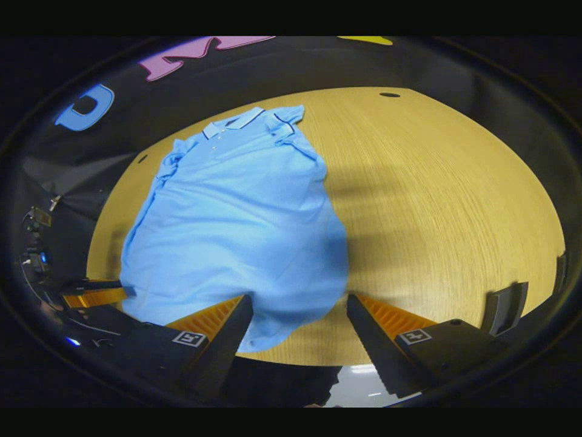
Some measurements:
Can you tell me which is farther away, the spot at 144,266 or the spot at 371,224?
spot at 144,266
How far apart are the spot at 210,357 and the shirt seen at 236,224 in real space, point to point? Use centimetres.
19.1
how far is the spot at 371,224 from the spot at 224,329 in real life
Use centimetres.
17.3
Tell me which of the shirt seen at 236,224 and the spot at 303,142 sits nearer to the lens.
shirt seen at 236,224
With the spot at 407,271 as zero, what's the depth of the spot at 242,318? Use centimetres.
-2.8
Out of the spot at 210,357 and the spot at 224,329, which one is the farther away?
spot at 224,329
